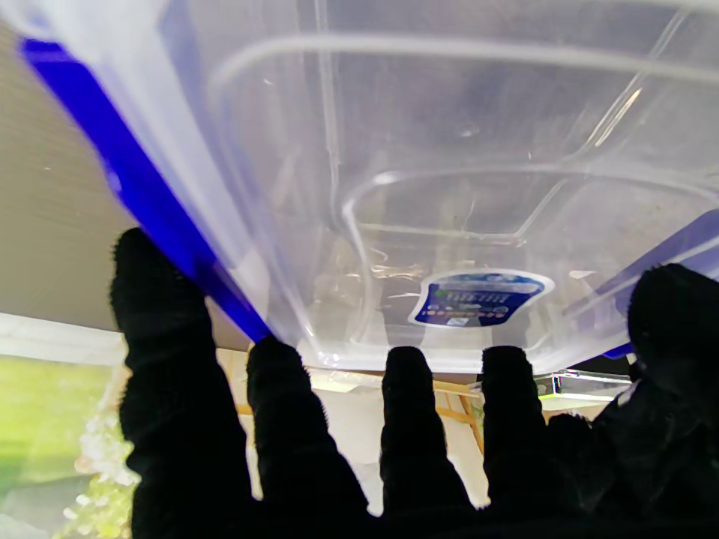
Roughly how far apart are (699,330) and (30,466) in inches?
20.12

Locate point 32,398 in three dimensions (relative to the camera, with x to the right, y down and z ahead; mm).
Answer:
(-309, 122, 417)

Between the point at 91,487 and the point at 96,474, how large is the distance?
0.012 meters

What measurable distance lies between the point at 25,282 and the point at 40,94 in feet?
0.695

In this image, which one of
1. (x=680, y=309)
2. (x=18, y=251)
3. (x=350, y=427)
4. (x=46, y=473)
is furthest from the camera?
(x=350, y=427)

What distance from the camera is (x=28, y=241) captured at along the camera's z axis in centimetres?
24.7

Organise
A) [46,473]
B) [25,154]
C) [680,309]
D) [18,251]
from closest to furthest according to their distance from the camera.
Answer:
[680,309] < [25,154] < [18,251] < [46,473]

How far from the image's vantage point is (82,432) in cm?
42.6

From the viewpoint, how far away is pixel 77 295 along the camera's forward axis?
328 millimetres

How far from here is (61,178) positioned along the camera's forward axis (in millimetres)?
191

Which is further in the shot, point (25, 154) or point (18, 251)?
point (18, 251)

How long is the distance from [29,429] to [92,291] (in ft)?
0.636

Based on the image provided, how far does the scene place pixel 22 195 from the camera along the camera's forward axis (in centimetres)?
20.4

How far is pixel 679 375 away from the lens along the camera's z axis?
0.067 meters

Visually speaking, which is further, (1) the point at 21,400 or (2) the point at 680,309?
(1) the point at 21,400

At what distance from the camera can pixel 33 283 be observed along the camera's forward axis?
30.7 centimetres

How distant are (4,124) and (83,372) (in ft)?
1.186

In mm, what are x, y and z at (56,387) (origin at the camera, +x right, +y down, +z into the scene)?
(-296, 116, 430)

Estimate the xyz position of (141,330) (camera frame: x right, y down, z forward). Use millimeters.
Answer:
(-41, 12, 82)

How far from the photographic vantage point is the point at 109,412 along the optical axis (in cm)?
44.5

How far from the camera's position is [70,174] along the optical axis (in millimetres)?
187

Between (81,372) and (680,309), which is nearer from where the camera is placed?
(680,309)
